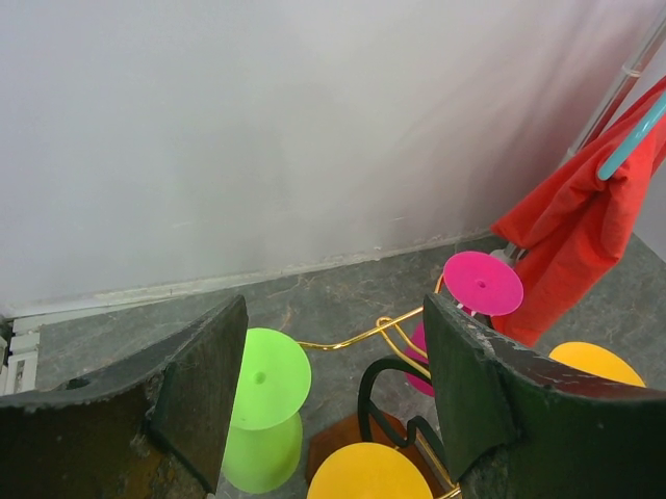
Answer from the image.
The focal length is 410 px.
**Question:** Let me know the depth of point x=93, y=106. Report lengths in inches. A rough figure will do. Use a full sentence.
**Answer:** In camera coordinates, point x=93, y=106 has a depth of 15 inches.

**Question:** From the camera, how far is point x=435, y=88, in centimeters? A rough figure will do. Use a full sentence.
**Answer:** Measured from the camera, point x=435, y=88 is 50 centimeters away.

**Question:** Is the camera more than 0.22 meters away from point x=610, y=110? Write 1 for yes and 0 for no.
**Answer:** 1

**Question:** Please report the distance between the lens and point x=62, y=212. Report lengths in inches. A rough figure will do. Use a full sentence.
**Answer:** The camera sees point x=62, y=212 at a depth of 19 inches.

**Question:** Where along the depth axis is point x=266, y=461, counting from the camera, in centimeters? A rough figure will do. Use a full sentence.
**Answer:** From the lens, point x=266, y=461 is about 33 centimeters away.

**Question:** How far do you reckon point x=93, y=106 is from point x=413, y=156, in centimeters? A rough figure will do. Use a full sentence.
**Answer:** Point x=93, y=106 and point x=413, y=156 are 39 centimeters apart.

